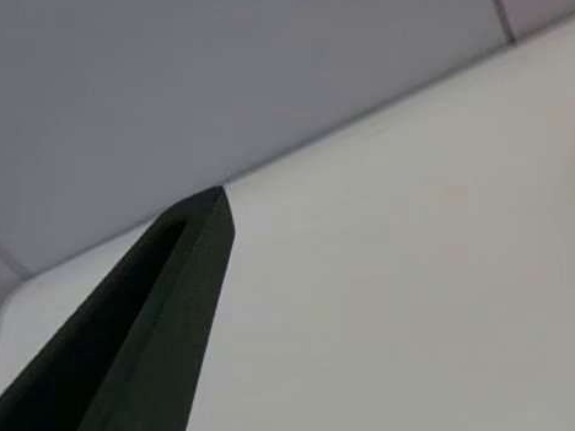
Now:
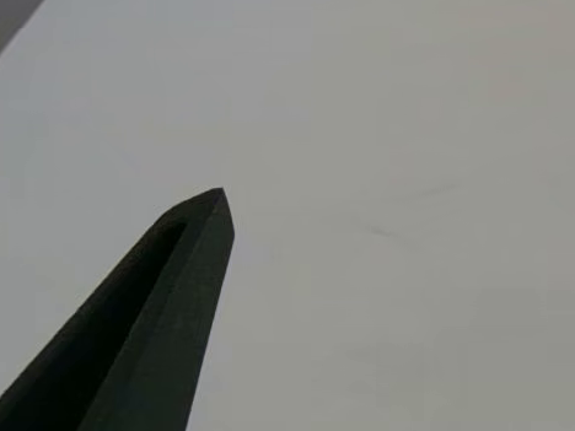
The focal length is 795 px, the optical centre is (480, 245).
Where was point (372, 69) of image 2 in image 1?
[351, 370]
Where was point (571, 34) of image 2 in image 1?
[530, 283]
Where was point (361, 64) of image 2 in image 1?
[338, 364]
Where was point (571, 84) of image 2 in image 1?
[548, 358]
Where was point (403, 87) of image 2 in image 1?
[389, 394]
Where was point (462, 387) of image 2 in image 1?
out of view
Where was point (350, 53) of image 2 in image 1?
[323, 349]
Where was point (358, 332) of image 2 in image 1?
out of view
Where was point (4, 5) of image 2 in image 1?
out of view
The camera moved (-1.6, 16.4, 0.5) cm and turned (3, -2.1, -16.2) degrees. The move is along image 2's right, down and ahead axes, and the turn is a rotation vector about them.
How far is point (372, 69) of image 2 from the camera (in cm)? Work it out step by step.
Match in image 1: (351, 370)
Lens distortion: small
Corrected for the turn = (351, 370) rotated by (-3, 2.1, 16.2) degrees = (344, 374)
Parallax in y = 374 - 69 = 305 px
Pixels from centre = 374 - 245 = 129 px
Depth = (focal length × move down - pixels from centre × move ahead) / parallax = (795 × 16.4 - 129 × 0.5) / 305 = (13038 - 64.5) / 305 = 12973.5 / 305 = 42.5 cm
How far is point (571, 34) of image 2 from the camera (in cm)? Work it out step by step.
Match in image 1: (530, 283)
Lens distortion: small
Corrected for the turn = (530, 283) rotated by (-3, 2.1, 16.2) degrees = (541, 341)
Parallax in y = 341 - 34 = 307 px
Pixels from centre = 341 - 245 = 96 px
Depth = (focal length × move down - pixels from centre × move ahead) / parallax = (795 × 16.4 - 96 × 0.5) / 307 = (13038 - 48) / 307 = 12990 / 307 = 42.3 cm
